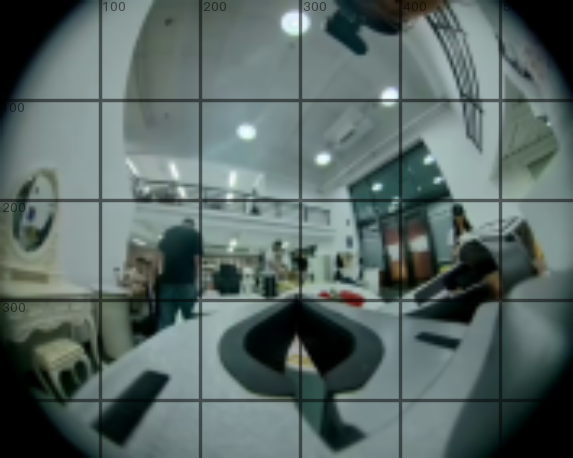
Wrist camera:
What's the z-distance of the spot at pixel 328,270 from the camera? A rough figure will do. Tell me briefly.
Approximately 20 ft.

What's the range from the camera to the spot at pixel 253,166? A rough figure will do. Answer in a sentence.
I'd estimate 17 ft.

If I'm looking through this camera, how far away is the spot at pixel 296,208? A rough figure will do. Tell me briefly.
Depth: 19 ft.

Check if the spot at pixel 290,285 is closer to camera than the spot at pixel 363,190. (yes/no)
Yes

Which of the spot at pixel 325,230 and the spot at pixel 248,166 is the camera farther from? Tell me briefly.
Looks like the spot at pixel 325,230.

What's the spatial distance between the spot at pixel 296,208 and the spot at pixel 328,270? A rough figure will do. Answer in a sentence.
My estimate is 11 ft.

